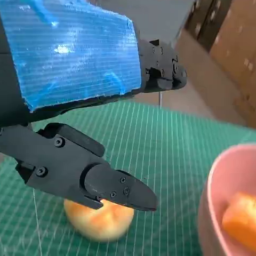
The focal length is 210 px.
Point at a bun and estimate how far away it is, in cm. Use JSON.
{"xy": [99, 220], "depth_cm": 21.0}
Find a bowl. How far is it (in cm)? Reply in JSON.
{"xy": [224, 176], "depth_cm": 25.0}
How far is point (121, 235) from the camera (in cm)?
22.1
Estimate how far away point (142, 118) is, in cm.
38.8
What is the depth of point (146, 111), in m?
0.404
